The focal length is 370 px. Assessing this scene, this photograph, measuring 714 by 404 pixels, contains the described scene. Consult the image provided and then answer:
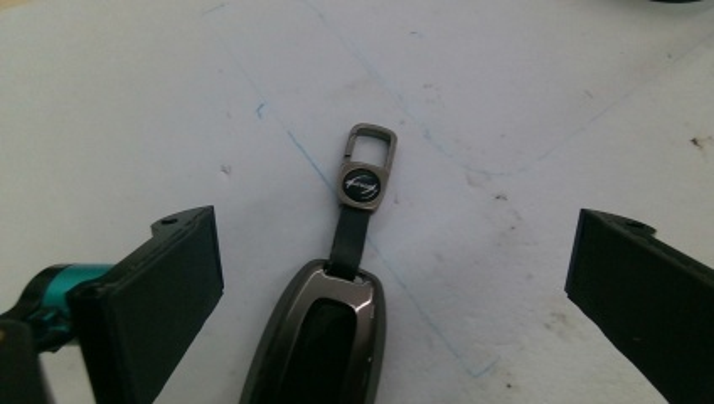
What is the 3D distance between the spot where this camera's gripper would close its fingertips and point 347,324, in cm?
3.7

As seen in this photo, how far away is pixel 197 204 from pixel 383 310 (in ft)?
0.281

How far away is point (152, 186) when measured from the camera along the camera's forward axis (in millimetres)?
150

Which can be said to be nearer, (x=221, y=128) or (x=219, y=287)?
(x=219, y=287)

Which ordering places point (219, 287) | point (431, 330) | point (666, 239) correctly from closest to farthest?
point (219, 287) → point (431, 330) → point (666, 239)

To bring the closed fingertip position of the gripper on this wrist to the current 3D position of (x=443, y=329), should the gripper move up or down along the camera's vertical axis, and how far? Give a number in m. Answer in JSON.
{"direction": "down", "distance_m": 0.042}

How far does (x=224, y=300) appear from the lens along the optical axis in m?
0.135

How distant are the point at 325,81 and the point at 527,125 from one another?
101 millimetres

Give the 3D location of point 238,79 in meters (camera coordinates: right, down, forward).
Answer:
(-0.056, -0.058, 0.174)

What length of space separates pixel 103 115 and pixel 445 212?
15.7cm

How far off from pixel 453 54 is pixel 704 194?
13.8cm

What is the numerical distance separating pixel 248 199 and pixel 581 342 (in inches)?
5.66

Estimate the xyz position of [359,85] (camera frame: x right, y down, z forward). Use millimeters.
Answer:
(2, -57, 179)

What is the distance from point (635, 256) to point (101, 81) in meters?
0.209

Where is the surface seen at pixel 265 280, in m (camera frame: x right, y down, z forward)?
(-0.034, 0.030, 0.139)

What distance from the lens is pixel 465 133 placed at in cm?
17.3

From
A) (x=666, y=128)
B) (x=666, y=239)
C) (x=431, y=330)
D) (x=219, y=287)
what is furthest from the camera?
(x=666, y=128)

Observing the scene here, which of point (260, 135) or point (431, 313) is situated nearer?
point (431, 313)

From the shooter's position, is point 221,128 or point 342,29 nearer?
point 221,128

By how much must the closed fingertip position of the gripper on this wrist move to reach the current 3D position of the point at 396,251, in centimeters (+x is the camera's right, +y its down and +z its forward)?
(0.6, 1.4, 3.5)

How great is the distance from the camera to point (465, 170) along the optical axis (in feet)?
0.543

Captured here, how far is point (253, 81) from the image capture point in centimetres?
17.4

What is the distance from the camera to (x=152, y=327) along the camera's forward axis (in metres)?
0.066

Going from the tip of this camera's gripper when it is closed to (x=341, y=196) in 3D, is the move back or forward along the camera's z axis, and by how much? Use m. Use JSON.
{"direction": "forward", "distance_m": 0.033}

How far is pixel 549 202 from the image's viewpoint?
0.163 metres

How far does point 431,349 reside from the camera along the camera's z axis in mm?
134

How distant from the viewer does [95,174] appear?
0.150 m
